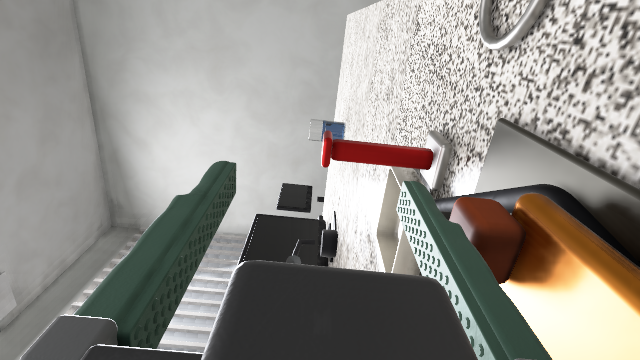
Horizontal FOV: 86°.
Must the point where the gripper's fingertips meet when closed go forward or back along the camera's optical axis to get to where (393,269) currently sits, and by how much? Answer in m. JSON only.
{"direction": "forward", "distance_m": 0.156}

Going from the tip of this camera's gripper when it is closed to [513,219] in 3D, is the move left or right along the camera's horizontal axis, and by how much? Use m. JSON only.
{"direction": "right", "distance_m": 0.081}

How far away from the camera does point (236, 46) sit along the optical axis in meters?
3.261

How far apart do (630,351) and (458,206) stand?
75mm

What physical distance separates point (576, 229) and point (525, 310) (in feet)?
0.125

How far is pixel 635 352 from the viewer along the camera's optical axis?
3.51 inches

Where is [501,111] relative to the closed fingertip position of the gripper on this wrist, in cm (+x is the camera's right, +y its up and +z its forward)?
(11.5, 4.6, 4.6)

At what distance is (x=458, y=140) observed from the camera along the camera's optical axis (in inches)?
10.76

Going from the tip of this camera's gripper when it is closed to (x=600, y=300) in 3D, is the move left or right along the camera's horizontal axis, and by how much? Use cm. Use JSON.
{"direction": "right", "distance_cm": 8.4}

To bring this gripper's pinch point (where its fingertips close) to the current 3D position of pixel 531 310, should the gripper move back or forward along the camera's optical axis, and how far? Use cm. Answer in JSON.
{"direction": "back", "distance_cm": 3.9}

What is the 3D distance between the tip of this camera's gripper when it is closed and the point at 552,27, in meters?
0.145

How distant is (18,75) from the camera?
263.0 centimetres

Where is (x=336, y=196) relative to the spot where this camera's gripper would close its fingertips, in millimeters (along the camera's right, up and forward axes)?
(66, -62, 1181)

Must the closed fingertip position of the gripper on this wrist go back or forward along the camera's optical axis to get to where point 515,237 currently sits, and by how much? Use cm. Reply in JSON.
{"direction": "back", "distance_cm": 3.3}

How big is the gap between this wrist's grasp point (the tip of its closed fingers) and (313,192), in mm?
3733

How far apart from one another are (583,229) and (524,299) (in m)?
0.036

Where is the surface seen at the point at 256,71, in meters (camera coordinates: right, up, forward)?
(-0.624, 1.067, 3.354)

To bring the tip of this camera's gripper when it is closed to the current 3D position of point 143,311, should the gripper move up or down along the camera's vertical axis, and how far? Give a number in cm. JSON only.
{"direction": "down", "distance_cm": 2.7}

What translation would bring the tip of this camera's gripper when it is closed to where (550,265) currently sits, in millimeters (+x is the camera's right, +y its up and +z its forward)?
(83, -27, -46)

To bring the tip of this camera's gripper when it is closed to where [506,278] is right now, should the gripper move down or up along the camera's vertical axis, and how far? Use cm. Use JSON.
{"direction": "down", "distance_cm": 3.8}
